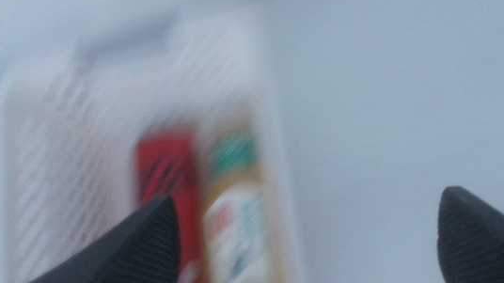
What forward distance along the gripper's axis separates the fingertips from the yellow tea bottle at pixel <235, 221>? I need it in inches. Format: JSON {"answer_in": 8.2}
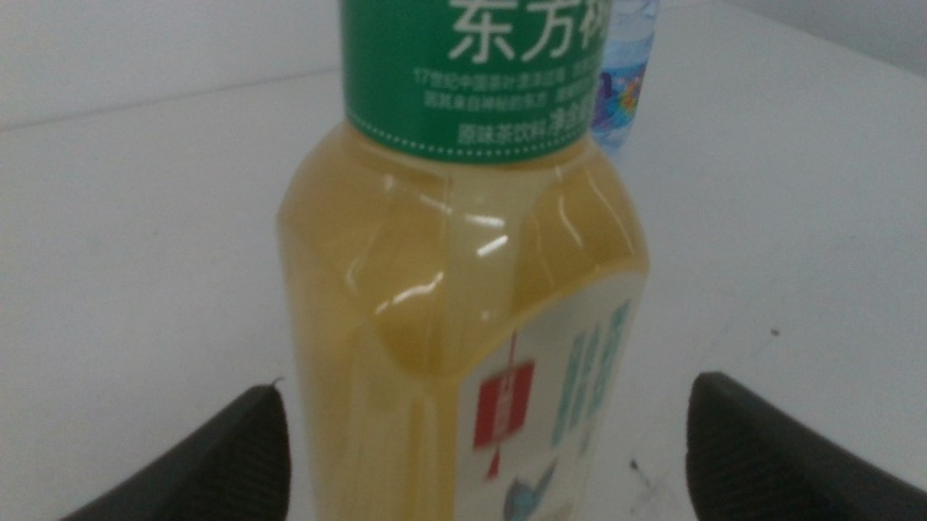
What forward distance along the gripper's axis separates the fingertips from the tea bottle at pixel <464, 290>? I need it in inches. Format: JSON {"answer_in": 6.6}
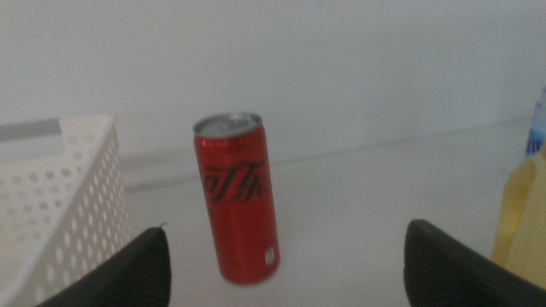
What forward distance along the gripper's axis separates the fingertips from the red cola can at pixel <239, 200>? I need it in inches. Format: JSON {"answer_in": 6.5}
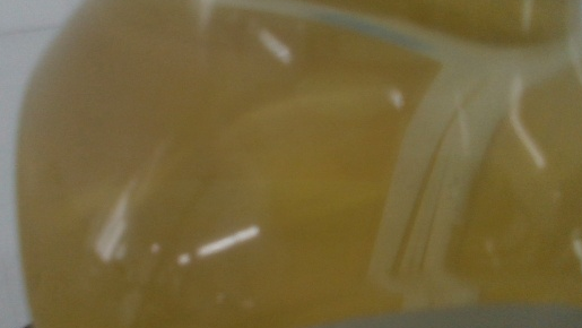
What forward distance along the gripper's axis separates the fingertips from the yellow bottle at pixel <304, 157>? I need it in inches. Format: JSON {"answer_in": 6.0}
